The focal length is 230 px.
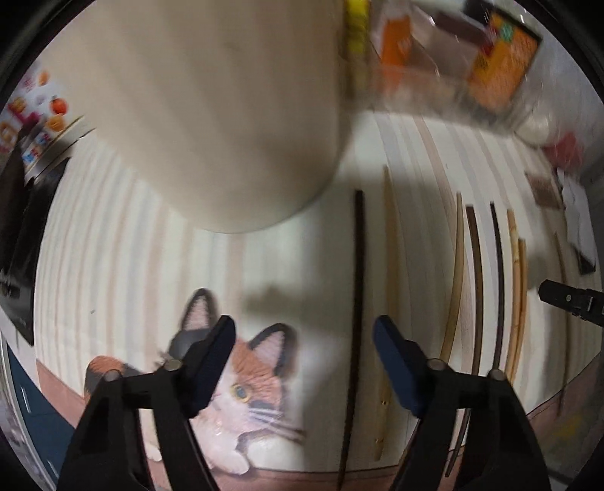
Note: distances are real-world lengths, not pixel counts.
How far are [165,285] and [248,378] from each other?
104mm

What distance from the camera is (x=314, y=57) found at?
0.075 metres

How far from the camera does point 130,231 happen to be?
0.189 metres

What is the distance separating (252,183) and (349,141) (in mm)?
119

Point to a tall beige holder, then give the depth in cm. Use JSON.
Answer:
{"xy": [211, 113], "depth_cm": 7.0}

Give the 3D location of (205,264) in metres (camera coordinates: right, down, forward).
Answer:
(-0.078, 0.008, 0.173)

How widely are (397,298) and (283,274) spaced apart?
8.5 centimetres

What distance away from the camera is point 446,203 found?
6.64 inches

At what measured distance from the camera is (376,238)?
0.166 m

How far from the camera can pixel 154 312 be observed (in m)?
0.166

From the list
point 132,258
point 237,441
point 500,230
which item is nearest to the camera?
point 237,441

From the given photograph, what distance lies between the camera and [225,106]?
0.231 feet

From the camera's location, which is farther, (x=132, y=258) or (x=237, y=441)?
(x=132, y=258)

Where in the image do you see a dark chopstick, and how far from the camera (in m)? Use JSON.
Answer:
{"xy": [357, 302], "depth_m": 0.156}

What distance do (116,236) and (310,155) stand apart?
22.0 cm

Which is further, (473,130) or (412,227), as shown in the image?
(473,130)

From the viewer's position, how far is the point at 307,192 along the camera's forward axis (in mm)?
160

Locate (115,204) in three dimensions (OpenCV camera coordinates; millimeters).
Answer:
(-223, -59, 202)

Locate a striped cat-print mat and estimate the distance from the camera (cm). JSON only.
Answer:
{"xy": [113, 264], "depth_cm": 18.2}

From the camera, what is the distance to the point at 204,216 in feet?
0.477
